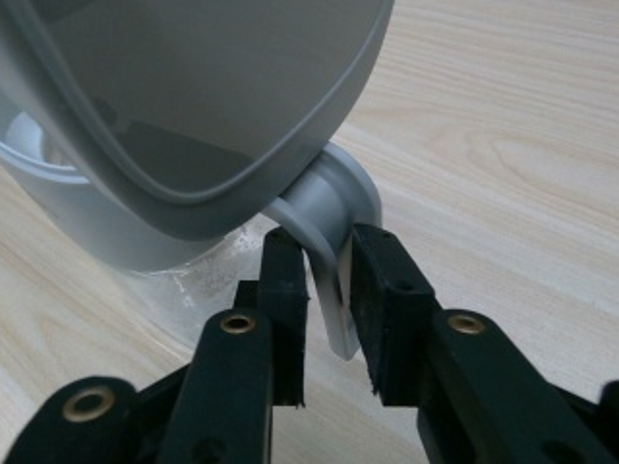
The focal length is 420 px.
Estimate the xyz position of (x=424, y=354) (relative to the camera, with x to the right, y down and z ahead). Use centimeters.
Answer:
(2.0, 2.2, 7.6)

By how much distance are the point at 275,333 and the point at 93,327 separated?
130 millimetres

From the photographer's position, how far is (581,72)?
0.808 feet

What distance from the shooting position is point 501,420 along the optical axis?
2.00 inches

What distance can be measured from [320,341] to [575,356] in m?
0.093

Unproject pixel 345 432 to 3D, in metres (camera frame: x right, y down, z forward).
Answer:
(0.012, 0.069, 0.144)

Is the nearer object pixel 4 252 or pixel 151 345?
pixel 151 345

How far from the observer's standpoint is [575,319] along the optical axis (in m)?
0.164

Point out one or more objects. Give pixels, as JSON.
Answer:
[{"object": "raised lid", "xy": [200, 87]}]

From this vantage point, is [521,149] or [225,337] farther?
[521,149]

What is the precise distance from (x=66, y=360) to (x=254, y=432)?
0.150m

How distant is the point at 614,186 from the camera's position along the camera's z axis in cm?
19.9

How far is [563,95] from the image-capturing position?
0.236m

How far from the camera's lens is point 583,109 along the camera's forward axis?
9.02 inches

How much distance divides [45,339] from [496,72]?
0.897 feet

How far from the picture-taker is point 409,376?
0.255 feet

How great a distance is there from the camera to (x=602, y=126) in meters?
0.221

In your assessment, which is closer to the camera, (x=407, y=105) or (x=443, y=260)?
(x=443, y=260)
